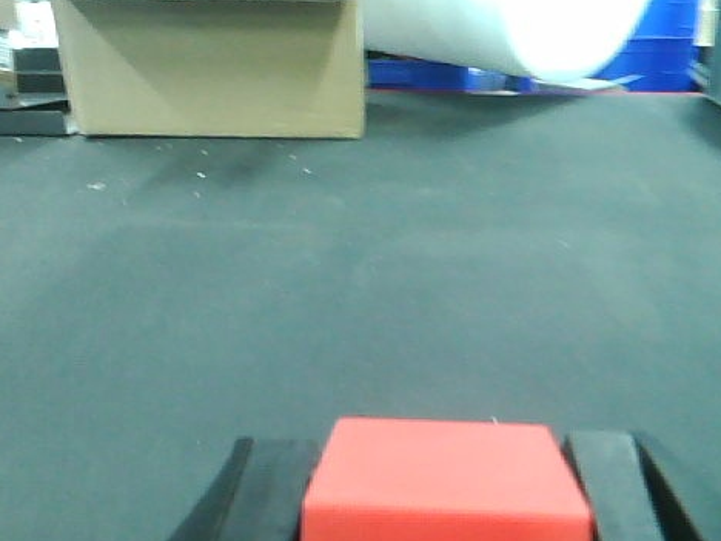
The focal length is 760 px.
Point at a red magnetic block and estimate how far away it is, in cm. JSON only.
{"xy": [447, 530], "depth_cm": 8.4}
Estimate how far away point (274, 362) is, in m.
0.624
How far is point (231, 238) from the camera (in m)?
0.864
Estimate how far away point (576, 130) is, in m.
1.248
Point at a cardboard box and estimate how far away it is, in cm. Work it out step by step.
Location: (173, 56)
Edge pixels: (61, 53), (363, 58)
Size in pixels = √((363 - 61)² + (58 - 53)²) = 302 px
Physical size ≈ 44.1 cm
Depth = focal length × physical size / size in pixels = 760 × 44.1 / 302 = 111.0 cm
